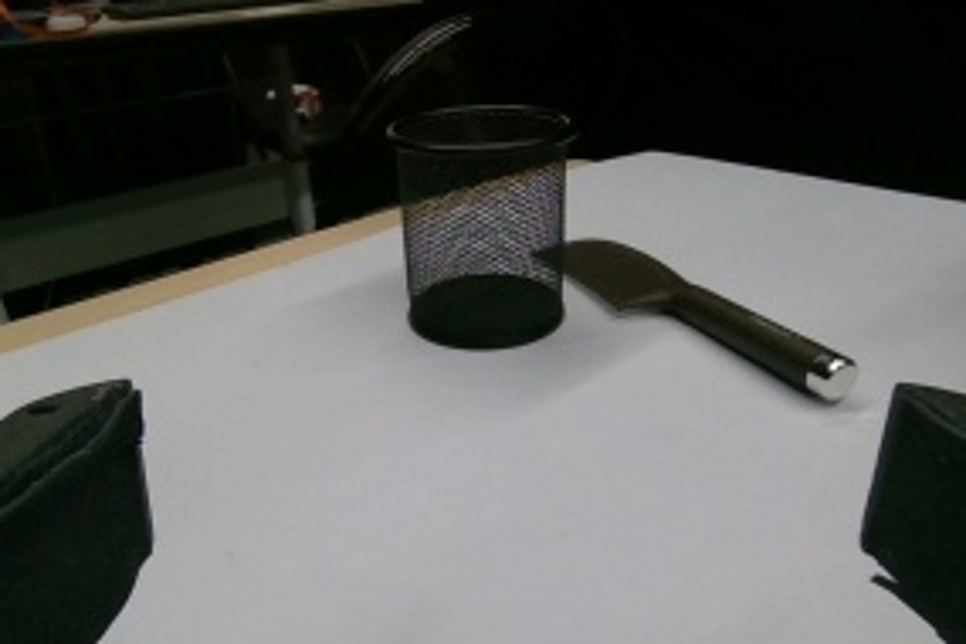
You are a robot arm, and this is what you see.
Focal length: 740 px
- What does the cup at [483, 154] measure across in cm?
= 7.6
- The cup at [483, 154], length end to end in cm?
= 12.1
